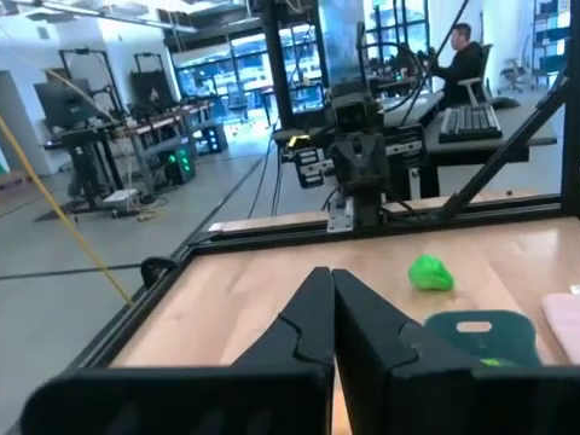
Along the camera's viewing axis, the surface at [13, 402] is 1.76 meters out.
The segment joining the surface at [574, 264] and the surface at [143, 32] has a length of 5.68 meters.
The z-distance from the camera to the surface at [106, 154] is 4.16 meters.
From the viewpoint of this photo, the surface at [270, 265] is 0.72 meters away.
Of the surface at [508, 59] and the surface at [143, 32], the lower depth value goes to the surface at [508, 59].
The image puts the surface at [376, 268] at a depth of 0.64 meters.
